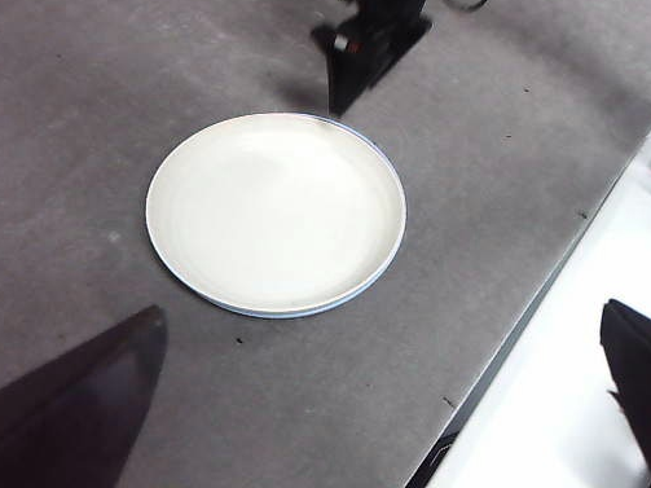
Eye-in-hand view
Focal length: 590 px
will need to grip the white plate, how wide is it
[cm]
21.1 cm
